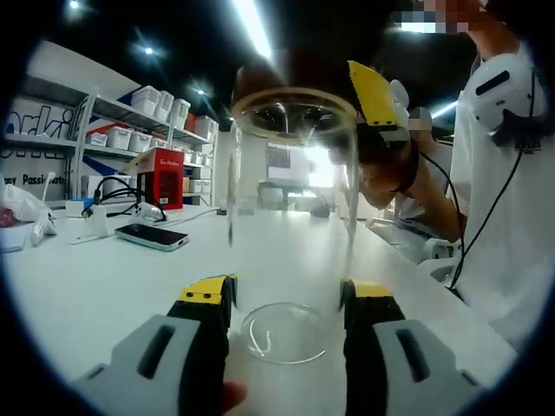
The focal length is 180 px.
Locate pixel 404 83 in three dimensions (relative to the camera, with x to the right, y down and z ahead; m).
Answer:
(2.215, -2.192, 2.264)

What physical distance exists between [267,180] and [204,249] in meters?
0.25

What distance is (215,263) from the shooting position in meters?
0.23

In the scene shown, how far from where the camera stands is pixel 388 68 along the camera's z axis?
2039mm

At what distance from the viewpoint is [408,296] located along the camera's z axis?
0.464ft

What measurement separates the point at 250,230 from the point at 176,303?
55 mm

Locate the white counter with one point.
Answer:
(104, 277)

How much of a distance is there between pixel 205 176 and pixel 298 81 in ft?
12.47

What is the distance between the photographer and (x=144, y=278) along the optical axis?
6.00 inches

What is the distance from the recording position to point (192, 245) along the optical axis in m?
0.29

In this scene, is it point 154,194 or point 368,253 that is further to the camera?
point 154,194

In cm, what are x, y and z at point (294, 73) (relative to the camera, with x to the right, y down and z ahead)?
(0.5, -6.5, 7.5)

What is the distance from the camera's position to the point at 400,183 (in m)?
0.19

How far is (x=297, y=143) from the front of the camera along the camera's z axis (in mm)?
85

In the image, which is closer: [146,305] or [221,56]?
[146,305]

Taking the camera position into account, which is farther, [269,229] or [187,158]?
[187,158]

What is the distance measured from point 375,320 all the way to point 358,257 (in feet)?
0.74

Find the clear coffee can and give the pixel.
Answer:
(293, 217)

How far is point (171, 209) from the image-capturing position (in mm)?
701
